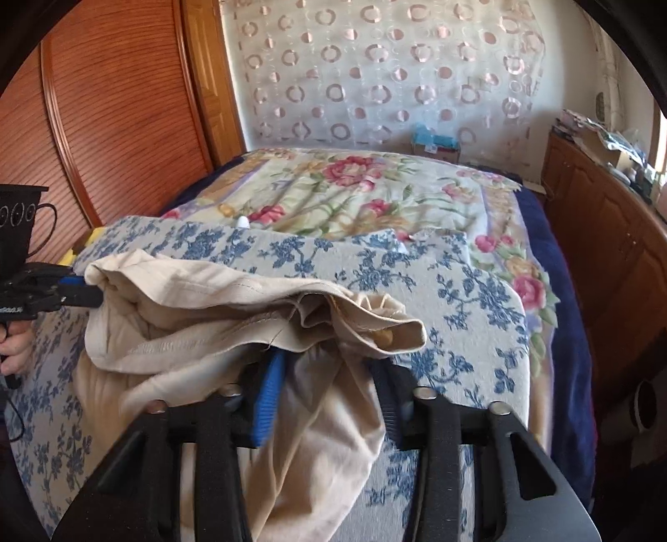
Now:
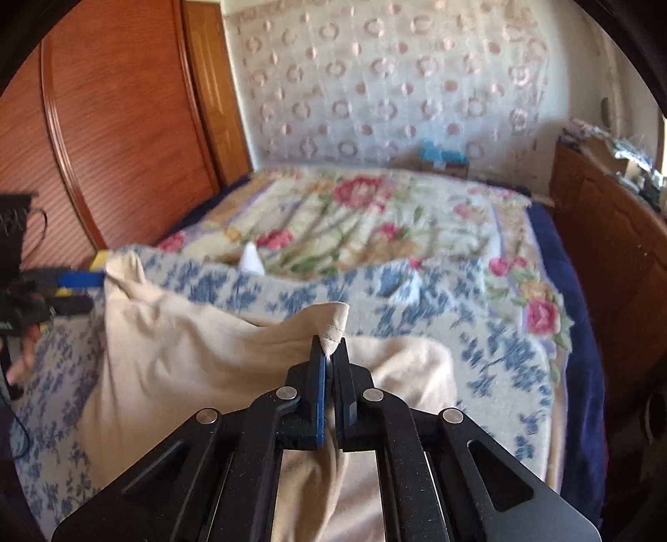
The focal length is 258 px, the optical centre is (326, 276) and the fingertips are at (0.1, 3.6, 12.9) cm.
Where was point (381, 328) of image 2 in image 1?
[362, 268]
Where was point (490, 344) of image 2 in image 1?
[465, 285]
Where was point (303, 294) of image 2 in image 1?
[292, 243]
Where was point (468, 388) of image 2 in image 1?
[445, 321]
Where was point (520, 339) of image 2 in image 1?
[496, 283]
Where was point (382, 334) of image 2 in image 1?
[363, 273]
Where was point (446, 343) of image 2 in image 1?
[423, 282]
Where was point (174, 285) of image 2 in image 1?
[172, 244]
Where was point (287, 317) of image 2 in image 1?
[277, 263]
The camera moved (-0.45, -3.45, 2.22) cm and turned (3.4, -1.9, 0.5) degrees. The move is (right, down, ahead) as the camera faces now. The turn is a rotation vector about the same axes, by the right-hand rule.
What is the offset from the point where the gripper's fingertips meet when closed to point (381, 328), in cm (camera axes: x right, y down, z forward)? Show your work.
Same point in image 1: (362, 268)
Lens distortion: small
With the camera's turn undone = (362, 268) rotated by (-3.4, 1.9, -0.5) degrees = (371, 283)
Parallax in y = 283 − 328 = -45 px
Pixels from centre = 283 − 276 = 7 px
Depth = (focal length × move down − pixels from centre × move ahead) / parallax = (258 × (-3.45) − 7 × 2.22) / (-45) = (-890.1 − 15.54) / (-45) = -905.64 / (-45) = 20.1 cm
Right of the camera ≈ 4.4 cm
Down from the camera ≈ 4.2 cm
From the fingertips = (right, down, depth) − fingertips = (4.4, 4.2, 20.1) − (0.1, 3.6, 12.9) = (4.3, 0.6, 7.2) cm
Between the fingers? no
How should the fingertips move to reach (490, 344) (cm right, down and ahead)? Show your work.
Same point in image 1: (465, 285)
Lens distortion: too large to triangulate
Depth ≈ 16.2 cm
Right of the camera ≈ 12.4 cm
Down from the camera ≈ 5.2 cm
From the fingertips = (right, down, depth) − fingertips = (12.4, 5.2, 16.2) − (0.1, 3.6, 12.9) = (12.3, 1.6, 3.3) cm
Between the fingers? no
